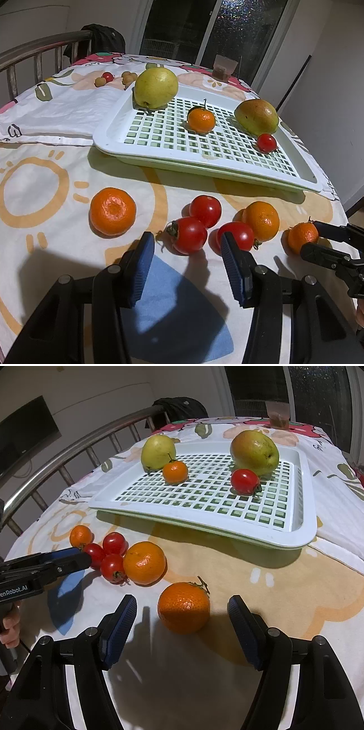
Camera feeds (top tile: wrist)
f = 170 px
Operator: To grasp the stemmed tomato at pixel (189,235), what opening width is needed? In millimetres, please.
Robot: From the image, the width of the stemmed tomato at pixel (189,235) is estimated at 27 millimetres.
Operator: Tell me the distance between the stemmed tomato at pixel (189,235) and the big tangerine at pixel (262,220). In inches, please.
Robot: Measured in 3D, the distance from the stemmed tomato at pixel (189,235) to the big tangerine at pixel (262,220) is 2.8 inches.
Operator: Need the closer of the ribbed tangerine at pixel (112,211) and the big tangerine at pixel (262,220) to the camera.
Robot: The ribbed tangerine at pixel (112,211) and the big tangerine at pixel (262,220) differ in depth, and the closer of them is the ribbed tangerine.
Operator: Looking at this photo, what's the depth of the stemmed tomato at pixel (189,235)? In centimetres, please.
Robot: From the viewpoint of this photo, the stemmed tomato at pixel (189,235) is 12.3 centimetres away.
